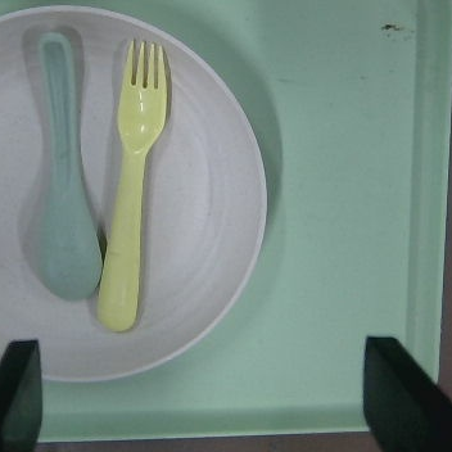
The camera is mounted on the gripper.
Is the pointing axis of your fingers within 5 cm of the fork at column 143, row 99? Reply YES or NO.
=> NO
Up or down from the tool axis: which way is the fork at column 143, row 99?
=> up
